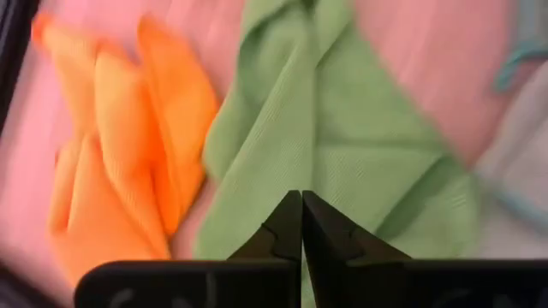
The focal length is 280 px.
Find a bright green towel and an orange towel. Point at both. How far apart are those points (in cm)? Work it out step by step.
Bright green towel: pixel (343, 146), depth ~ 18.2 cm
Orange towel: pixel (128, 154), depth ~ 20.0 cm
Gap in the image plane ~ 15.1 cm
Depth gap = 20.0 - 18.2 = 1.8 cm
Distance = sqrt(gap in the image plane**2 + depth gap**2) = sqrt(15.1**2 + 1.8**2) = 15.2 cm
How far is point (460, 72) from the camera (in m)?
0.182
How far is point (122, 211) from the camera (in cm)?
20.6
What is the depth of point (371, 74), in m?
0.190
